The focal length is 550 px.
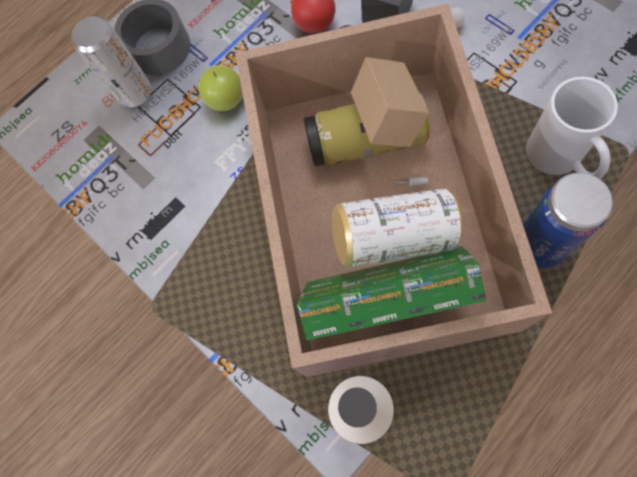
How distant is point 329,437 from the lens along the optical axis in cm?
63.7

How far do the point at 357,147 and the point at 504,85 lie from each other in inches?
9.27

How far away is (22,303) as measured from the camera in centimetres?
149.2

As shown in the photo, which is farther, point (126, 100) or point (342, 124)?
point (126, 100)

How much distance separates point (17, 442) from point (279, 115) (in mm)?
1146

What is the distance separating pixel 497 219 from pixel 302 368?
0.27 m

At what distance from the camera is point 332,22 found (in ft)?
2.68

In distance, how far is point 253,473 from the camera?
129.7 centimetres

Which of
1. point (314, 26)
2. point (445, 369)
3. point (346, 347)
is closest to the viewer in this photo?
point (346, 347)

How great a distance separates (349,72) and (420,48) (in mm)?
95

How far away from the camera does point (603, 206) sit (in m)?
0.53

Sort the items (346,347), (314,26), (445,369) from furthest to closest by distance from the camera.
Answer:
(314,26)
(445,369)
(346,347)

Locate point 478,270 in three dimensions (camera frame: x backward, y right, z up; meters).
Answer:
(-0.513, 0.149, -0.030)

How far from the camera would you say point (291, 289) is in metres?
0.59

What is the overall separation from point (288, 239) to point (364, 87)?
0.20 metres

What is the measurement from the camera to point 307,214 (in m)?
0.72

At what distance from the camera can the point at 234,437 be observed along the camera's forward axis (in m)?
1.33

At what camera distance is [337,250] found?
580 millimetres

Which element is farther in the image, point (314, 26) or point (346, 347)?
point (314, 26)

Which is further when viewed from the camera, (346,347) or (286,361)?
(286,361)

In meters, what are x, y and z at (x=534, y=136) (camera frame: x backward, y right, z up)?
(-0.686, 0.266, 0.126)

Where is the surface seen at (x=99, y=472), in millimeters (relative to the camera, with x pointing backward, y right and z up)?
(-1334, -531, -567)

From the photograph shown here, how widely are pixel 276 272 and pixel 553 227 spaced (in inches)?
11.21
